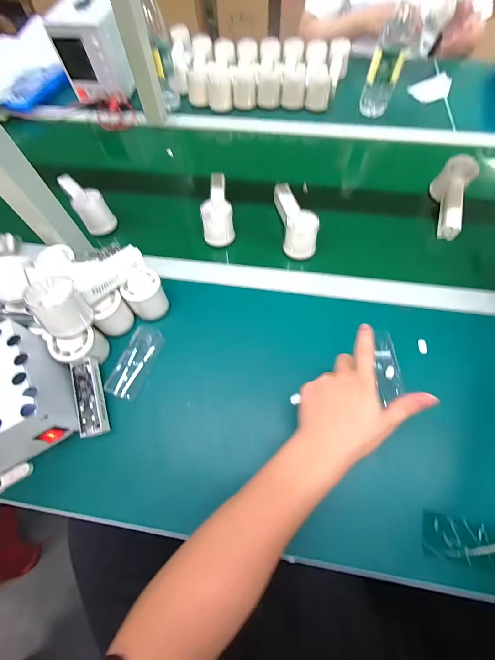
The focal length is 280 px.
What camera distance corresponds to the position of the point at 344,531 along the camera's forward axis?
329mm

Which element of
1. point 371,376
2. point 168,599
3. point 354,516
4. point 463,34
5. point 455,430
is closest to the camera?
point 168,599

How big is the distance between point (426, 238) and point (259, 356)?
0.417 m

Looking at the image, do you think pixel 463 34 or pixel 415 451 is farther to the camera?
pixel 463 34

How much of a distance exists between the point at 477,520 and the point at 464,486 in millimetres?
34

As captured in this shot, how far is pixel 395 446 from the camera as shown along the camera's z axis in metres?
0.355

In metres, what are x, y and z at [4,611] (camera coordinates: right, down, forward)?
(-0.800, 0.926, 0.908)

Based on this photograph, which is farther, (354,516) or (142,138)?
(142,138)

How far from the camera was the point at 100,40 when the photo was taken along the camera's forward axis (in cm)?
62.3

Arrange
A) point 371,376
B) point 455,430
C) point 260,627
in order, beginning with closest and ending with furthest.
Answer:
point 371,376
point 455,430
point 260,627

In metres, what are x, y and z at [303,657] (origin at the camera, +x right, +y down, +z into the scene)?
(0.081, 0.471, 0.397)

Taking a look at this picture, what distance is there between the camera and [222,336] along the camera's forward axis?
49.7 centimetres

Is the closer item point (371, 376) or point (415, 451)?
point (371, 376)

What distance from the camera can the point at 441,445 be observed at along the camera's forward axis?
0.360 metres

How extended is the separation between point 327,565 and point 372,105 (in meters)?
0.905

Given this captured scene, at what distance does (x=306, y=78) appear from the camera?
0.665m

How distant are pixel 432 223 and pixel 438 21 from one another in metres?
0.540

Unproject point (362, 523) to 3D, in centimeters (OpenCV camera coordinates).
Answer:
(13.7, 23.1, 33.0)

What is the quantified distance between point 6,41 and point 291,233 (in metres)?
1.313

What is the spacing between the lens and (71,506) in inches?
14.74

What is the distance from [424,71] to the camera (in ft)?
2.577

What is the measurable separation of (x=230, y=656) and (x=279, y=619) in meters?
0.082

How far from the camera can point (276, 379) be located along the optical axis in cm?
51.9
